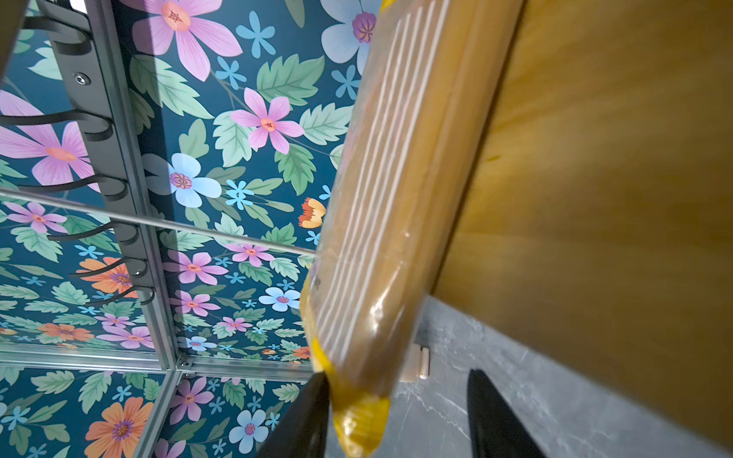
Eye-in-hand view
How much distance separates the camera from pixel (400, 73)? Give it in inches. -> About 3.3 inches.
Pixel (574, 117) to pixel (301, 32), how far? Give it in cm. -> About 29.0 centimeters.
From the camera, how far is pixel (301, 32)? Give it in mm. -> About 272 millimeters.
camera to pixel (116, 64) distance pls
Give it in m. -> About 0.280 meters.
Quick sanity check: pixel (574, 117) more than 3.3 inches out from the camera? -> Nope.
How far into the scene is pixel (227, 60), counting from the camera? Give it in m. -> About 0.292 meters.
